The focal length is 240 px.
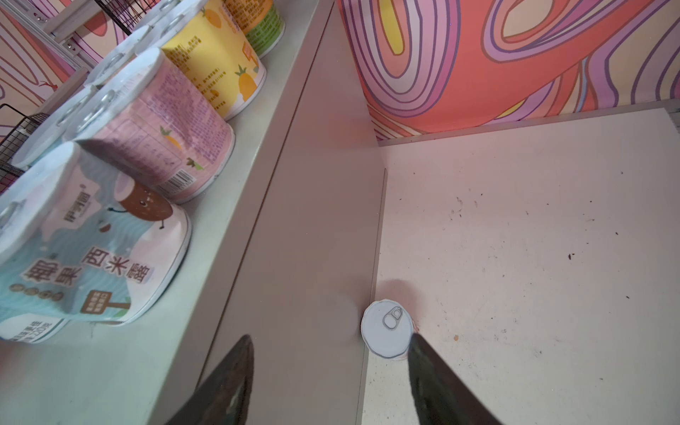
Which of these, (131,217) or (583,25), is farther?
(583,25)

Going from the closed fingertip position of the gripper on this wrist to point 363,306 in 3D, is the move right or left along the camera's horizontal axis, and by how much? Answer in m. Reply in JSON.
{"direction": "right", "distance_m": 0.062}

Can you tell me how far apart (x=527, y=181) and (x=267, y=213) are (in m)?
0.475

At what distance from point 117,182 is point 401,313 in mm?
347

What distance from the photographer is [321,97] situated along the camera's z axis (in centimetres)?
25.0

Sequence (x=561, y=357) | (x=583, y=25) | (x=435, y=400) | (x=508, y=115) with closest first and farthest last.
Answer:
(x=435, y=400) < (x=561, y=357) < (x=583, y=25) < (x=508, y=115)

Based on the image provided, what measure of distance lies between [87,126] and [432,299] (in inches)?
17.50

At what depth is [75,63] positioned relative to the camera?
23.70 inches

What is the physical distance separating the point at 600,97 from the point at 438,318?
0.484m

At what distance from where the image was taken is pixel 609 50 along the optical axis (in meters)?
0.380

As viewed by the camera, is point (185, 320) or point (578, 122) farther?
point (578, 122)

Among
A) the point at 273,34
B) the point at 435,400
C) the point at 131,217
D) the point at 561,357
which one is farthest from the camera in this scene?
the point at 561,357

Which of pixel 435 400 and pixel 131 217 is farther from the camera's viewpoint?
pixel 131 217

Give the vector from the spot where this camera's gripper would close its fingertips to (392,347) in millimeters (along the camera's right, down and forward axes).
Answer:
(94, 125, 236)

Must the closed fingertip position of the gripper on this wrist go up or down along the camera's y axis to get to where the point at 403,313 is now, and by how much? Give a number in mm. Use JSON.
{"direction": "down", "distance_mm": 87}

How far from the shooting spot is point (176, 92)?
0.144 metres

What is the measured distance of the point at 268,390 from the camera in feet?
0.541

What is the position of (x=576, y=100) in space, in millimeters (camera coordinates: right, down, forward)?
(472, -197, 449)

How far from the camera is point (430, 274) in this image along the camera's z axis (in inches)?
16.20

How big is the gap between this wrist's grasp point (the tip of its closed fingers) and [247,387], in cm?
3.0

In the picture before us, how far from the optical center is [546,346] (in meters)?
0.315

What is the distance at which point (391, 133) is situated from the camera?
0.606m

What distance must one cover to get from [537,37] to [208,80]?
0.512 meters

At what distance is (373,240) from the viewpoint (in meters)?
0.443

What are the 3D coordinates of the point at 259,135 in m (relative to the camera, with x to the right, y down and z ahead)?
(-0.048, -0.052, 0.172)

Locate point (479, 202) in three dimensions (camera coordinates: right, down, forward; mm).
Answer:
(283, -17, 438)

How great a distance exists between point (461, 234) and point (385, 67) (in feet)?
1.121
